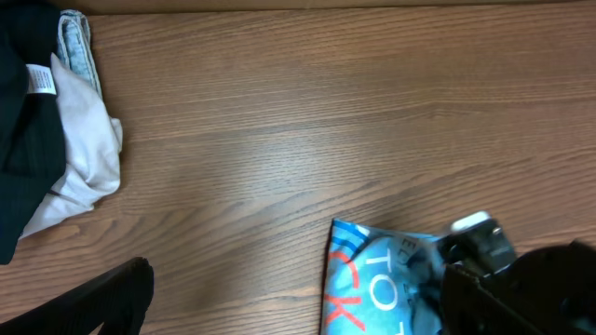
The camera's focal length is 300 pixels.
After flipping this image so left swaps with right, is the black garment located at (32, 135) on the left or right?
Answer: right
To set a sponge in the opposite half of the image from the part of the black garment located at (32, 135), should the robot put it in the left or right half?
Answer: right
